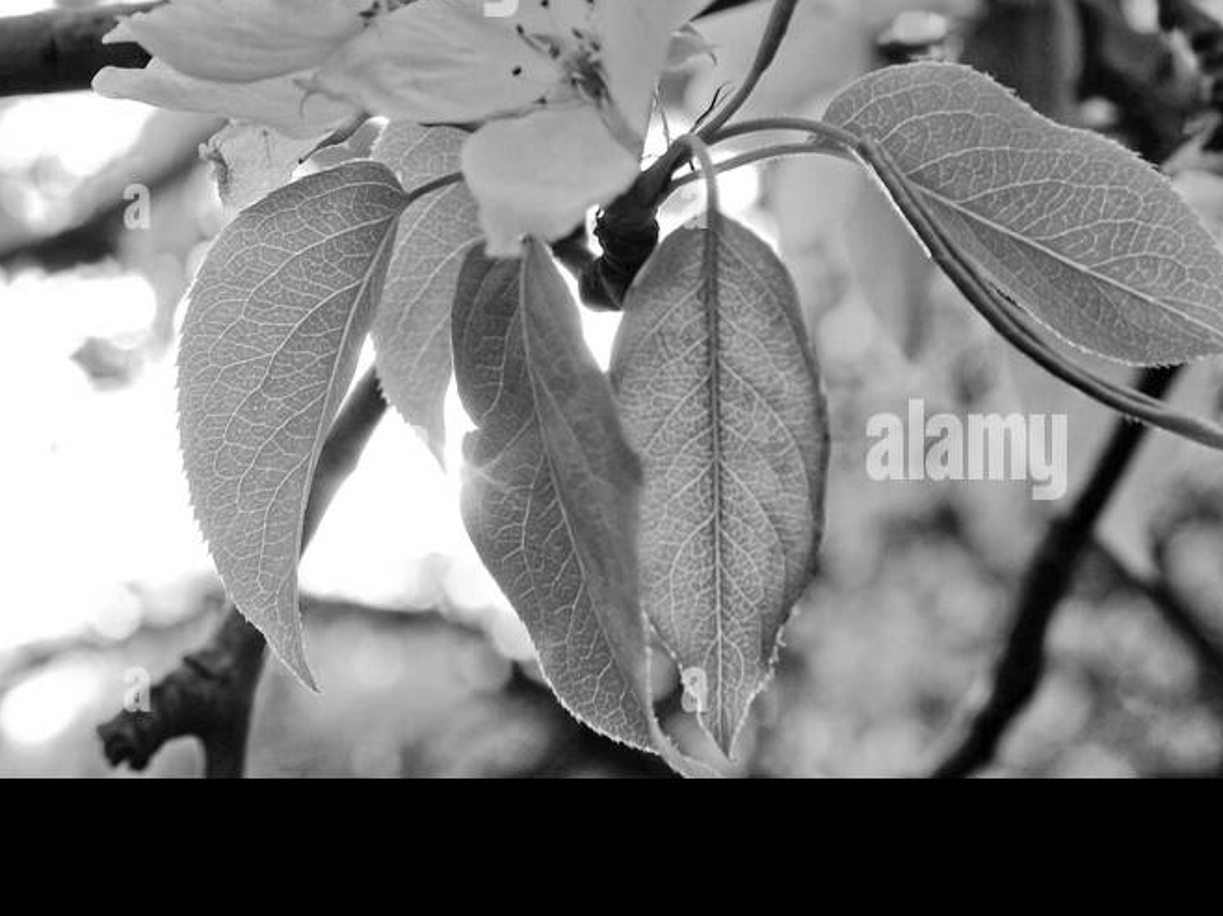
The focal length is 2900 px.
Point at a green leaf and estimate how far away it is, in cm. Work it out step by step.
Position in the image: (723, 458)
Edge pixels: (714, 225), (733, 742)
Span in pixels = sqrt((733 - 714)^2 + (742 - 225)^2) = 517 px
True span ≈ 5.4 cm
Distance = focal length * true span / span in pixels = 2900 * 5.4 / 517 = 30.3 cm
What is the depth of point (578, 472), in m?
0.290
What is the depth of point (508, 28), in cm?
28.5
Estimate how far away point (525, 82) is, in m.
0.286
